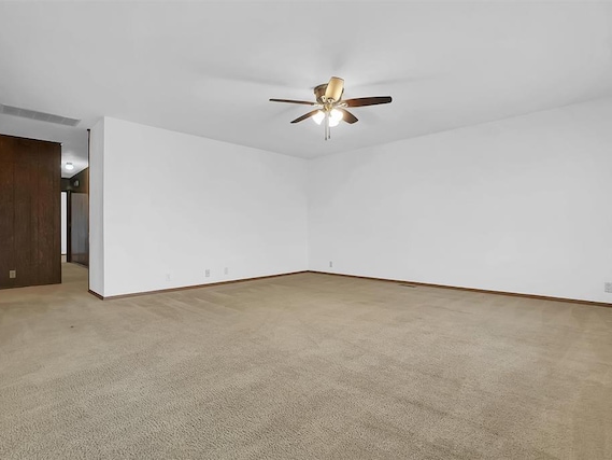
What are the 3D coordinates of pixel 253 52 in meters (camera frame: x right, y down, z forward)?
(-0.48, -1.61, 3.03)

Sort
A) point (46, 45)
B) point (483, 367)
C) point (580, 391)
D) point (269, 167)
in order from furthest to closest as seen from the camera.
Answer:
point (269, 167) → point (46, 45) → point (483, 367) → point (580, 391)

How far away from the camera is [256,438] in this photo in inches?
62.2

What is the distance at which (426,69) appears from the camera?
3.33 meters

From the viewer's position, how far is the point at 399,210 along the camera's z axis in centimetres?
617

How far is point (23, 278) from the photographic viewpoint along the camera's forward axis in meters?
5.78

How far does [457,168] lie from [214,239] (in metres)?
4.34

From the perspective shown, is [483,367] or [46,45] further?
[46,45]

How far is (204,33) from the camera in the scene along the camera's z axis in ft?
9.05

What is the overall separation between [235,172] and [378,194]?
2.79 metres

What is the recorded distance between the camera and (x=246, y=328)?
132 inches

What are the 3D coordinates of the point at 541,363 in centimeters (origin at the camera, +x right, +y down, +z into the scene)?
(174, 99, 244)

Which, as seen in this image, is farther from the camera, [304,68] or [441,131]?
[441,131]

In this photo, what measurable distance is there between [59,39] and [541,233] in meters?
5.88

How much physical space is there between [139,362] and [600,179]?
18.1ft

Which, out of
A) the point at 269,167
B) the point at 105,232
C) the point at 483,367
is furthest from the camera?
the point at 269,167

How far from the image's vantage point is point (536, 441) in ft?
5.08

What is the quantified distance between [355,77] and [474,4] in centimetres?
129

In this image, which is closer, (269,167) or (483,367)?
(483,367)

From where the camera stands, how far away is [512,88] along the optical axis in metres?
3.82

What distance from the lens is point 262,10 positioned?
2.45 metres

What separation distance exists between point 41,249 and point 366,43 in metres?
6.35

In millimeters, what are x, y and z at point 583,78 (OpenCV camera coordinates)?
(3008, -1643, 3569)
